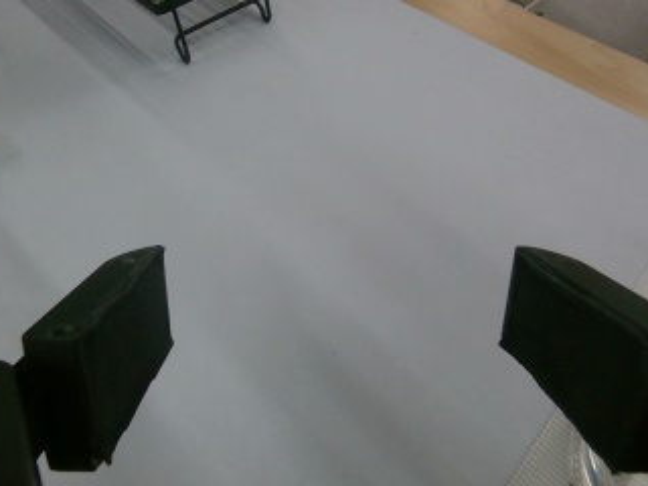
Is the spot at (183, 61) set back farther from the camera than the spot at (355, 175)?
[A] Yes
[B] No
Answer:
A
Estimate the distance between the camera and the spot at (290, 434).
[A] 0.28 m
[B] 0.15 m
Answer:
B
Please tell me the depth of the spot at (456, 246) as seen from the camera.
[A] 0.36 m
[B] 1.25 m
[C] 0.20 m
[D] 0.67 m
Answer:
C
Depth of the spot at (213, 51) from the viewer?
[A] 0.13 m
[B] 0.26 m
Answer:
B
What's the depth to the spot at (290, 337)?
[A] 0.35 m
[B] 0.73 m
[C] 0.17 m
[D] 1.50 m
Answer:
C
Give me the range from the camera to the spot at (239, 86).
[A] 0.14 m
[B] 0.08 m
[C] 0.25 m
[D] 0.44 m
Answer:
C
